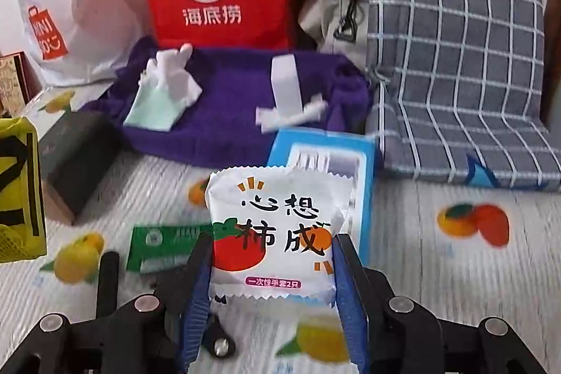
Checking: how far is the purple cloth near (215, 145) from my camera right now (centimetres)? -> Its depth is about 33.3 cm.
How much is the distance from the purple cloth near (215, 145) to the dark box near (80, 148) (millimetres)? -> Straight line: 149 mm.
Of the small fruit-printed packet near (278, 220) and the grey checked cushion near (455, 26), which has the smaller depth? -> The nearer one is the small fruit-printed packet.
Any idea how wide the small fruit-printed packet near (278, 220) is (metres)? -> It measures about 0.043 m.
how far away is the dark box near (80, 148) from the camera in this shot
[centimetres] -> The depth is 30.6 cm.
